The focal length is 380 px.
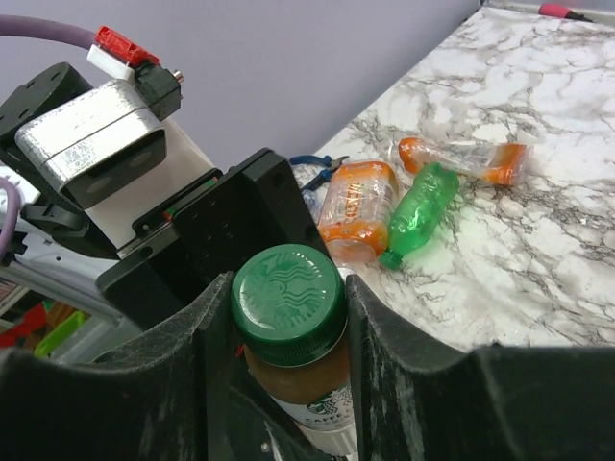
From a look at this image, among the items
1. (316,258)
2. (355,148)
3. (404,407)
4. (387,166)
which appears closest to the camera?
(404,407)

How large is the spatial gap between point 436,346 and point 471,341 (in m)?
0.411

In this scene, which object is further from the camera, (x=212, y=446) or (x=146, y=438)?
(x=212, y=446)

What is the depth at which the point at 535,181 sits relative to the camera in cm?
50.5

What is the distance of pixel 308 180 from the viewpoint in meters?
0.743

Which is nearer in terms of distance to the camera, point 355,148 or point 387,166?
point 387,166

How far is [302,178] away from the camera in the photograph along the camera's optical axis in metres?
0.757

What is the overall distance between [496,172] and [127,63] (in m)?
0.471

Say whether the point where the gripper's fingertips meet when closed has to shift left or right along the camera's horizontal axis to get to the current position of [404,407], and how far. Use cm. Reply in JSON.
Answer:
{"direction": "right", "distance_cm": 2.1}

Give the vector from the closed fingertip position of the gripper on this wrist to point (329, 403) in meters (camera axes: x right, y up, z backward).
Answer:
(0.013, -0.044, 0.009)

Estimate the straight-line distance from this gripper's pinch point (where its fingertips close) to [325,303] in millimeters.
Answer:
31

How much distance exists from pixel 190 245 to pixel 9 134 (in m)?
0.102

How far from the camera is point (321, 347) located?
0.122 metres

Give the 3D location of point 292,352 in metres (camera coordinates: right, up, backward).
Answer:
(-0.006, -0.038, -0.119)

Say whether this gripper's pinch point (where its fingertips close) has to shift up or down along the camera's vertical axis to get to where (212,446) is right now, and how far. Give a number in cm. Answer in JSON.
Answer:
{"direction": "down", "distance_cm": 4.0}

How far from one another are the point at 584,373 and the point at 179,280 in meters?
0.161

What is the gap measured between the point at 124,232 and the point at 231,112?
583 mm

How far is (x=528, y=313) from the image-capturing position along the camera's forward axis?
1.390ft

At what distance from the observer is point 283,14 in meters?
0.650

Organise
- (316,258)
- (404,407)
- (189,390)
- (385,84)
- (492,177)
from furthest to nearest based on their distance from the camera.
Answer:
(385,84) > (492,177) > (316,258) > (189,390) > (404,407)

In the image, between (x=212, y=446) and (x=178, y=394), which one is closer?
(x=178, y=394)

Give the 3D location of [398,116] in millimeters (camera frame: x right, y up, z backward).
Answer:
(167, 222, -713)

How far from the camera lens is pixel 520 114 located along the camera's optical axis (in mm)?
575

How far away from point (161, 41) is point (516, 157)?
55.6 centimetres

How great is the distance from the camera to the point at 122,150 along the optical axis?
0.130 meters

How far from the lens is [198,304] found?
0.365 feet

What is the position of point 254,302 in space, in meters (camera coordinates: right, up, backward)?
(-0.019, -0.023, -0.125)
